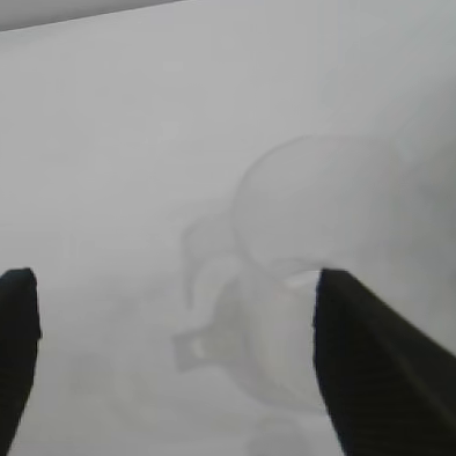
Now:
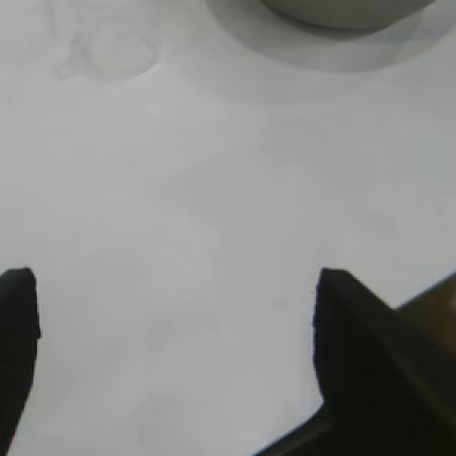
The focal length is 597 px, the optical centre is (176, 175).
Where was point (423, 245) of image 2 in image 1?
out of view
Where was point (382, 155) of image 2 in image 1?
out of view
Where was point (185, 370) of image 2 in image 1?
out of view
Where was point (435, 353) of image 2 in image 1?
on the gripper
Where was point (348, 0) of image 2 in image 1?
out of view
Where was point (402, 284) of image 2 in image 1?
out of view
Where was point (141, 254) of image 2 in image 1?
out of view
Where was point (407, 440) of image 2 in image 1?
on the gripper
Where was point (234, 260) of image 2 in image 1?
out of view
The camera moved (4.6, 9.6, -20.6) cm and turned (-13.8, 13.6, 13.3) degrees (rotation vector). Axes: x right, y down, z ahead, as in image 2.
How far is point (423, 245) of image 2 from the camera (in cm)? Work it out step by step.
In image 1: out of view, so can't triangulate
Depth: about 36.4 cm
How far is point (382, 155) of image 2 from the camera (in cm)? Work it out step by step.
In image 1: out of view, so can't triangulate
Depth: about 39.8 cm
